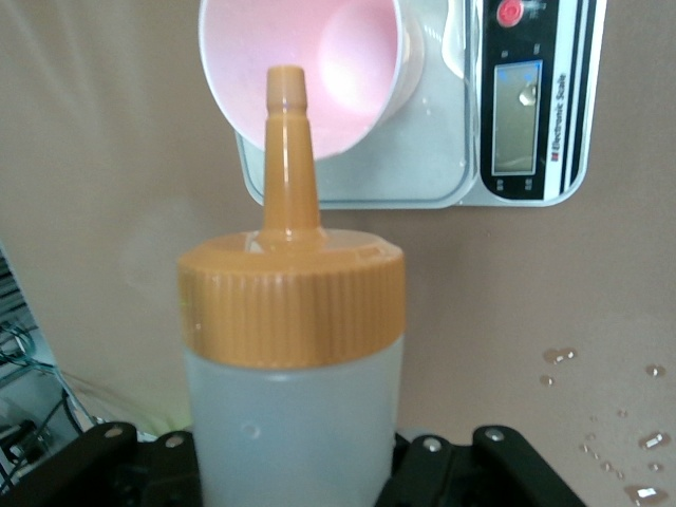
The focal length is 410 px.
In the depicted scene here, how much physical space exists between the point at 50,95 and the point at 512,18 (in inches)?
15.23

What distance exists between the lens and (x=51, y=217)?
43.8cm

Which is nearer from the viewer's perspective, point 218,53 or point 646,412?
point 218,53

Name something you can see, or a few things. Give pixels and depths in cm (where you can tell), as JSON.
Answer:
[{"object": "red button", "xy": [510, 14]}, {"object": "sauce bottle", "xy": [292, 349], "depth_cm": 6.9}, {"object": "pink cup", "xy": [318, 75], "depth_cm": 22.2}]

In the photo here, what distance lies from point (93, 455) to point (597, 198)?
0.829 feet

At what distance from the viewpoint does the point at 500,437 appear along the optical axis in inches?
4.09

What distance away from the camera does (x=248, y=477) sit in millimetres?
75

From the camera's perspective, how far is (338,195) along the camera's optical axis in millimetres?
250

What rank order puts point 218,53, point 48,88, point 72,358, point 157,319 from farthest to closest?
1. point 72,358
2. point 157,319
3. point 48,88
4. point 218,53

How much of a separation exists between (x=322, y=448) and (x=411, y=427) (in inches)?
11.87

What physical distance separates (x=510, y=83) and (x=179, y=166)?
0.258m

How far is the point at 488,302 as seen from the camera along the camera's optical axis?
276 millimetres

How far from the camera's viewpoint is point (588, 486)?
300 mm

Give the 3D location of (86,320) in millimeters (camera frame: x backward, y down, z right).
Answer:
(-493, 79, -310)

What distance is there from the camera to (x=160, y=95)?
31.7 cm

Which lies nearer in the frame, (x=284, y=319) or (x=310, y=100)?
(x=284, y=319)

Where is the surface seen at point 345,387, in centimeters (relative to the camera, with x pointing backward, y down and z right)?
(-7.3, 2.4, 0.1)

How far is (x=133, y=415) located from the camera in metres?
0.539
